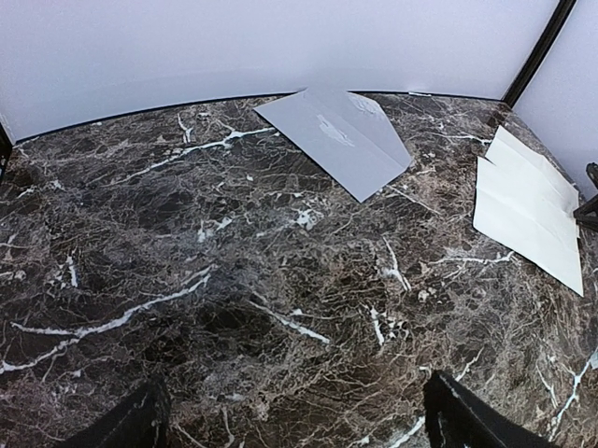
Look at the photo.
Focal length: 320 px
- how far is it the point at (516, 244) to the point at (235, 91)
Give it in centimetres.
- around 51 cm
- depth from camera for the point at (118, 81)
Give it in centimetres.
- around 40 cm
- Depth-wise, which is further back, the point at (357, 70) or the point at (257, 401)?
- the point at (357, 70)
